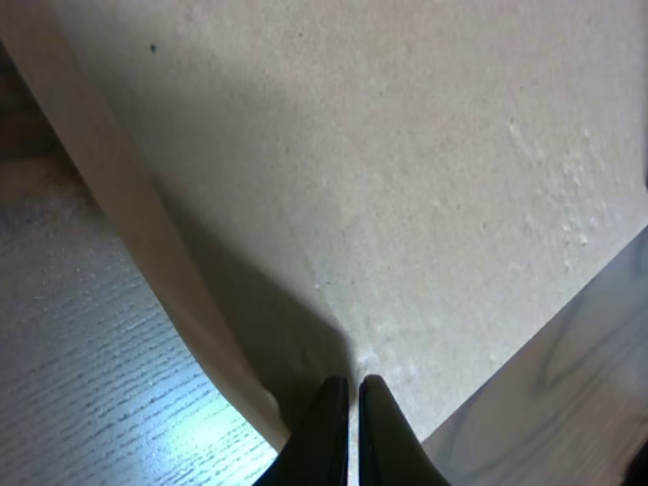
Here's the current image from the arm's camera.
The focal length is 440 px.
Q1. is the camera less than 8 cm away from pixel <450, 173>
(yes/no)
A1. no

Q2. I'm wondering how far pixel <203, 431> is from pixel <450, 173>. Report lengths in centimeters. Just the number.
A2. 14.8

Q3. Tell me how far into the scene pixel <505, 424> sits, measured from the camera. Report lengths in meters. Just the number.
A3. 0.280

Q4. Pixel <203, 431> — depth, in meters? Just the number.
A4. 0.188

